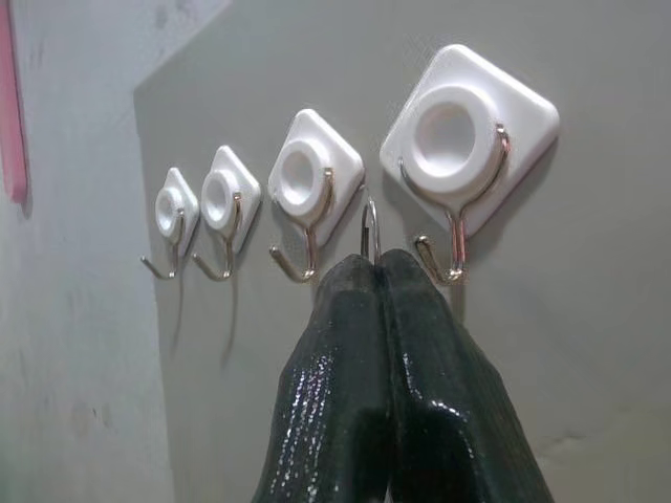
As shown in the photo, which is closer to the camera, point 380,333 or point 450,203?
point 380,333

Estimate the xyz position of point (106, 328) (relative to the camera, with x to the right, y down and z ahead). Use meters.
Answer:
(-0.213, 0.075, 0.395)

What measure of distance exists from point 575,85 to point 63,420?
0.664 m

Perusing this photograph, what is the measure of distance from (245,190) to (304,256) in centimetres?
4.5

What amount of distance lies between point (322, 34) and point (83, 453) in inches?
21.42

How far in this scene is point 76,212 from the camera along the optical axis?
42.6cm

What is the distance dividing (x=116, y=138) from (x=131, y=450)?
268mm

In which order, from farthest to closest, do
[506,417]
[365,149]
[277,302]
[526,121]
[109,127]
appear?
1. [109,127]
2. [277,302]
3. [365,149]
4. [526,121]
5. [506,417]

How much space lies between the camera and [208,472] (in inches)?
10.60

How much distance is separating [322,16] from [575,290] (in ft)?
0.434

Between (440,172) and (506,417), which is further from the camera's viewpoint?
(440,172)

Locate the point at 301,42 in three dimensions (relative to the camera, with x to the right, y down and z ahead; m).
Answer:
(-0.014, -0.084, 0.174)

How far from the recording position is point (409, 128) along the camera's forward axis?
0.428 feet

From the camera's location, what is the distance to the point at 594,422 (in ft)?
0.357

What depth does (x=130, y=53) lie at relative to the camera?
0.296 metres

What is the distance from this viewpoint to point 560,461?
11.6 centimetres

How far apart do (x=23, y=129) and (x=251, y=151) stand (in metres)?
0.504

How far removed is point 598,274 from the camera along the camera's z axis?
0.105 meters

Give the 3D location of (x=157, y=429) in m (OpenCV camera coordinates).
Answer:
(-0.137, 0.140, 0.327)

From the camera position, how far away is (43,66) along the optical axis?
44.7 cm

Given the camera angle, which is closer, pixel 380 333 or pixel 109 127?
pixel 380 333

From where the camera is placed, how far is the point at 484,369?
64mm

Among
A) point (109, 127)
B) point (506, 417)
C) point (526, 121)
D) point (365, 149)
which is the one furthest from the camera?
point (109, 127)
